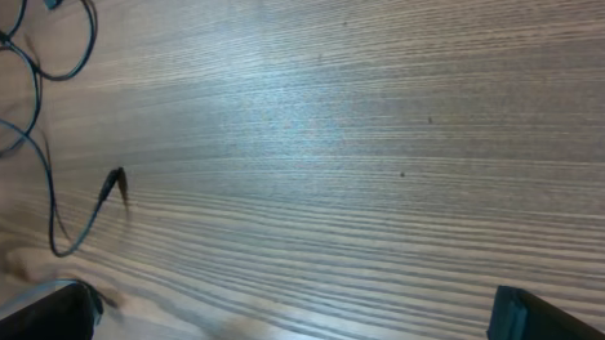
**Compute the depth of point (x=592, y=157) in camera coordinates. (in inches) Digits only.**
11.0

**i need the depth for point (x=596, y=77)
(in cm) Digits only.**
27.8

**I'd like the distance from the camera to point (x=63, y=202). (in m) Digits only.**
0.553

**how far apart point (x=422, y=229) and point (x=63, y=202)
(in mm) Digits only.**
467

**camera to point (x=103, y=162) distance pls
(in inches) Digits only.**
20.2

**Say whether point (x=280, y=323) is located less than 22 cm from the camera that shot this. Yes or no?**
no

